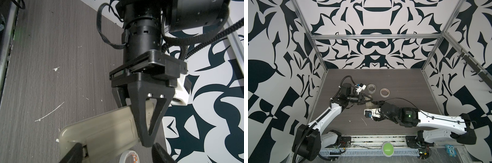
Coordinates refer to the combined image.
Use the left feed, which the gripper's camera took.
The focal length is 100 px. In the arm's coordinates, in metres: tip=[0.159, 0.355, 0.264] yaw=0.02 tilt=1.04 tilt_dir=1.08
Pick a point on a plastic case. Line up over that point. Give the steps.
Plastic case: pixel (105, 132)
Where the gripper would land: (104, 146)
Offset right in the picture ≈ -0.002 m
Offset up in the picture ≈ 0.013 m
Picture right, in the arm's axes = (cos(yaw), sin(yaw)) = (cos(0.02), sin(0.02)) = (1.000, 0.020)
Picture up, in the arm's axes = (-sin(yaw), cos(yaw)) = (-0.020, 1.000)
Move = offset right × picture right + offset up × picture up = -0.002 × (1.000, 0.020) + 0.013 × (-0.020, 1.000) = (-0.002, 0.013) m
New position = tip + move = (0.159, 0.355) + (-0.002, 0.013) = (0.157, 0.368) m
Distance to move = √((-0.002)² + 0.013²) = 0.013 m
Already lined up (within 0.02 m)? 0.013 < 0.02, so yes
